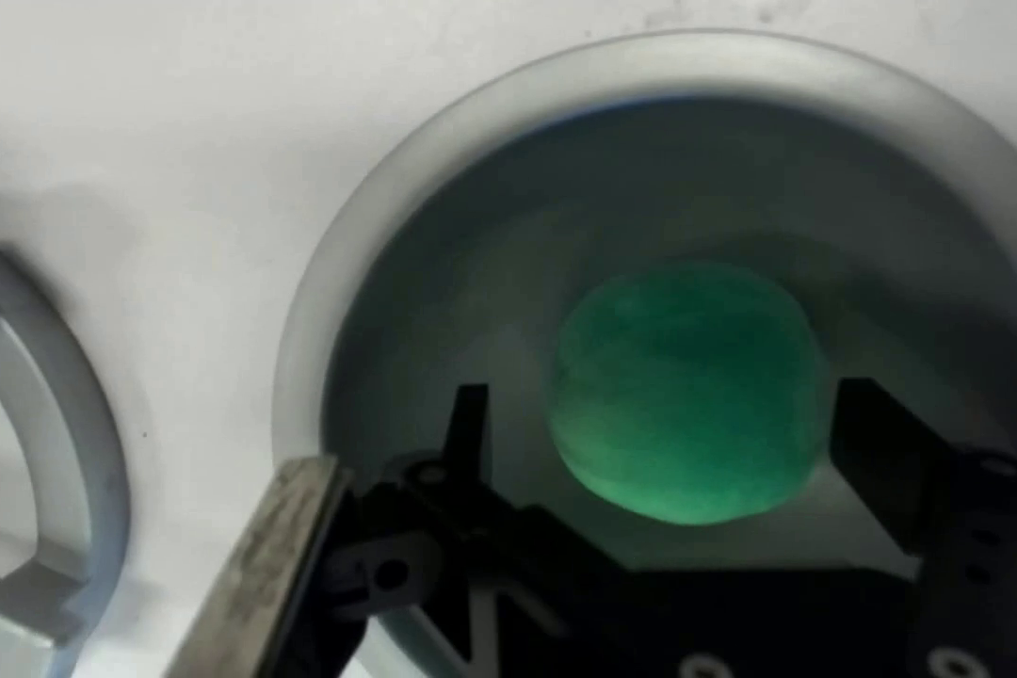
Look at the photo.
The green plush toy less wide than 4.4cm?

no

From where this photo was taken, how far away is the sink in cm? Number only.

12.9

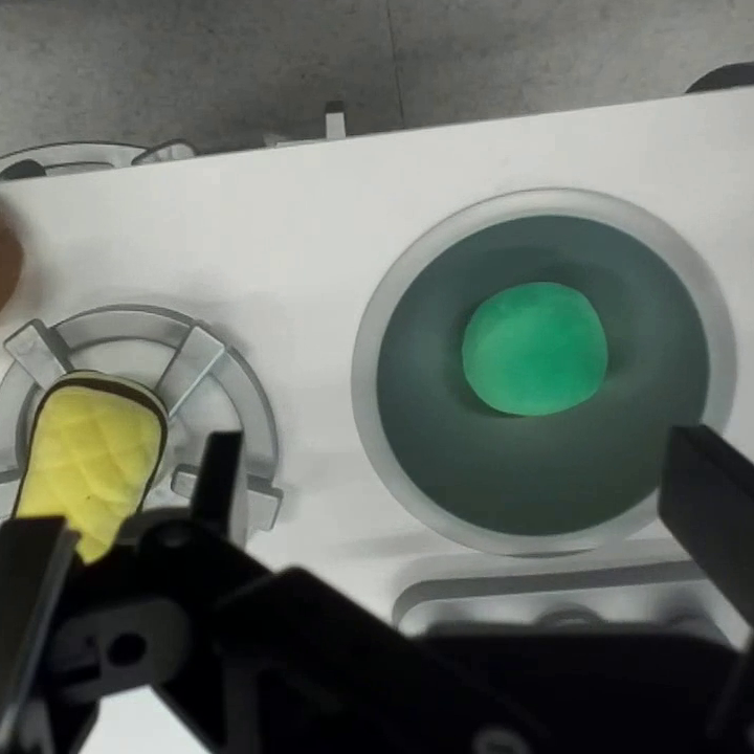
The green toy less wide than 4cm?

no

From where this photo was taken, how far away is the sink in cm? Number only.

36.0

